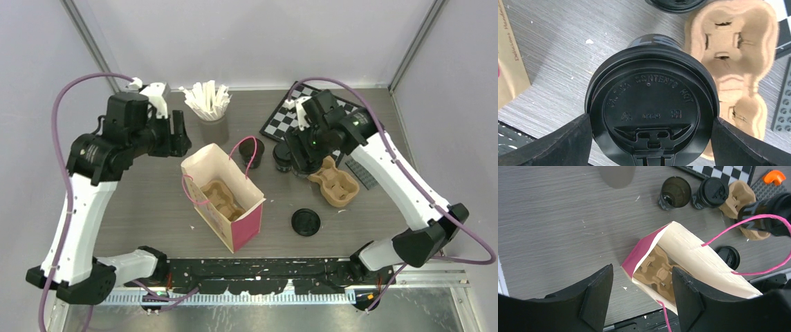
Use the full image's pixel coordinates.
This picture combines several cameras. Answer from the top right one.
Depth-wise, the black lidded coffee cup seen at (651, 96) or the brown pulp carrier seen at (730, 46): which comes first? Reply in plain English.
Of the black lidded coffee cup seen at (651, 96) and the brown pulp carrier seen at (730, 46), nearest the camera position is the black lidded coffee cup.
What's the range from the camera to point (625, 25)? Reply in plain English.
The camera is separated from point (625, 25) by 33.1 cm.
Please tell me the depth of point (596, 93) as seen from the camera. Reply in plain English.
Relative to the camera, point (596, 93) sits at a depth of 13.7 cm.
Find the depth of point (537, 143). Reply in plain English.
Point (537, 143) has a depth from the camera of 9.5 cm.
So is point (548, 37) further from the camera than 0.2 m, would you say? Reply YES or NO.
YES.
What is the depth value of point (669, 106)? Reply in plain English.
The camera is separated from point (669, 106) by 13.6 cm.
